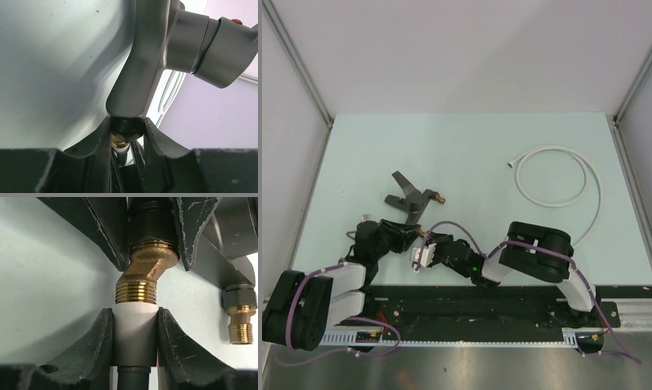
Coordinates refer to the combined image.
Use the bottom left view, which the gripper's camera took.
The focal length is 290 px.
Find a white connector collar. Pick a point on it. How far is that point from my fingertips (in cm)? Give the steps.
Where the fingertips would meet: at (136, 315), depth ≈ 14.9 cm
White connector collar: at (135, 333), depth ≈ 12.5 cm
Forward = object depth - fingertip depth = 12.5 - 14.9 = -2.4 cm
Right of the fingertips ≈ 0.0 cm
Down from the fingertips ≈ 0.5 cm
Total distance = √(forward² + right² + down²) = √((-2.4)² + 0.0² + 0.5²) = 2.5 cm
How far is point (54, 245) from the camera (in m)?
0.15
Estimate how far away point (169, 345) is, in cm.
9.5
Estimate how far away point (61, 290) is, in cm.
15.1
